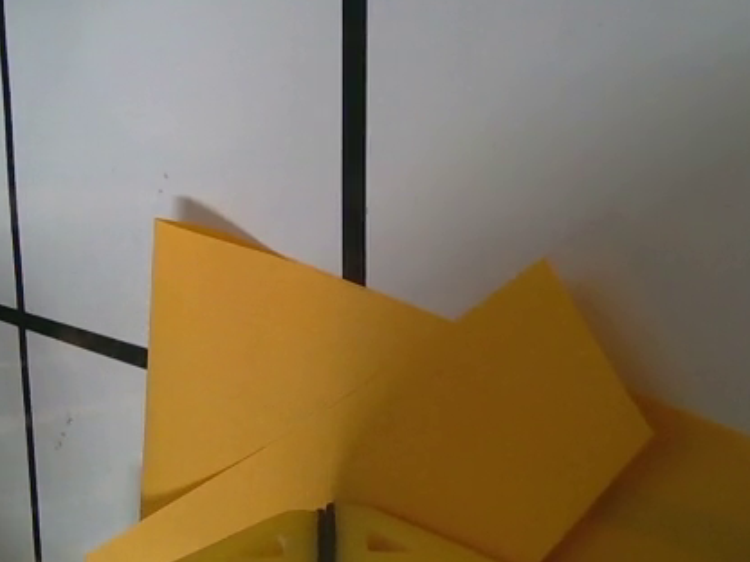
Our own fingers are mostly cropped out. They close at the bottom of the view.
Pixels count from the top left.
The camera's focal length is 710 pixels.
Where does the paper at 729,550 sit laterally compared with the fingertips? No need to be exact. Maybe 0.03 m to the right.
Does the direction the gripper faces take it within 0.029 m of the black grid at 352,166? Nope
